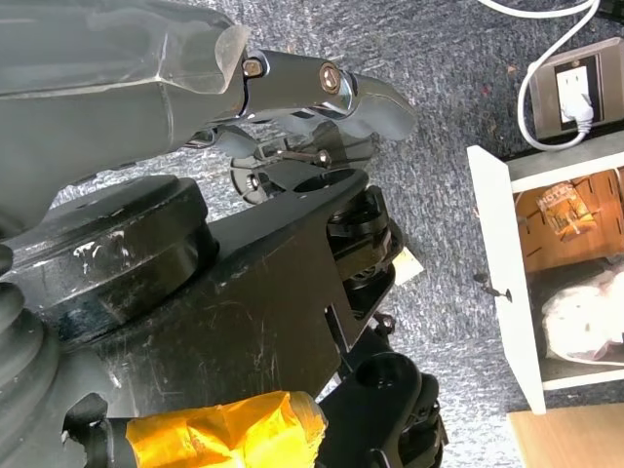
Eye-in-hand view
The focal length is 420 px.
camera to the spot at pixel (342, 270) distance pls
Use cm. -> The range from the camera to the spot at pixel (342, 270) is 26.0 cm.
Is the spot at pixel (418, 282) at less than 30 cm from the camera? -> no
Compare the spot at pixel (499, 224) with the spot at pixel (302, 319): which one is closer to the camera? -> When the spot at pixel (499, 224) and the spot at pixel (302, 319) are compared by distance to the camera, the closer is the spot at pixel (302, 319).
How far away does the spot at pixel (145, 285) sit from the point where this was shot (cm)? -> The camera's distance to the spot at pixel (145, 285) comes out to 16.5 cm.
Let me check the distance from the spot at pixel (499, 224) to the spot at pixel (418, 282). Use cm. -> The vector from the spot at pixel (499, 224) to the spot at pixel (418, 282) has a length of 19.6 cm.
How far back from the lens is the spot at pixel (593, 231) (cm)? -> The range from the camera to the spot at pixel (593, 231) is 62.4 cm.
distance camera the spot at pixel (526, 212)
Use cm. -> The depth of the spot at pixel (526, 212) is 64.0 cm.
